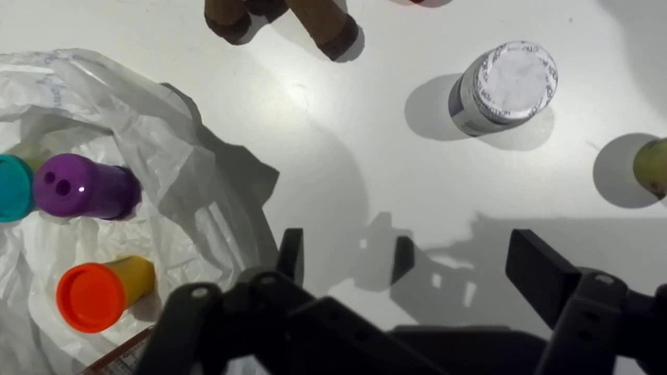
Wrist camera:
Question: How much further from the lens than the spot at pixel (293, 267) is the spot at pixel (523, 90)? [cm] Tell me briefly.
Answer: About 6.9 centimetres.

